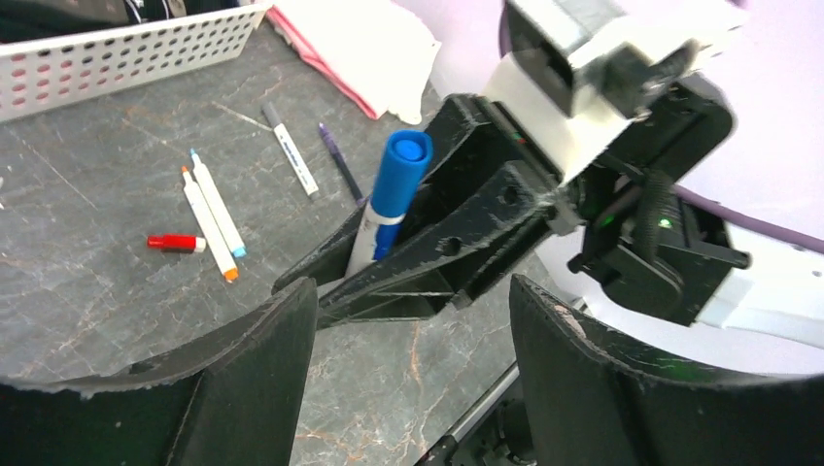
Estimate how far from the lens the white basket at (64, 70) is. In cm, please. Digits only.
30.2
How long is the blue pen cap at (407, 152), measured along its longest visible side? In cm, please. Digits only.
3.4
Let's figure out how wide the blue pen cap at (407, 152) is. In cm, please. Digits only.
1.5
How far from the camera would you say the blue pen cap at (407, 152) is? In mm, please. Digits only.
141
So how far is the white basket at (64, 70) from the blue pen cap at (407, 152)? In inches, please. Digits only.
12.4
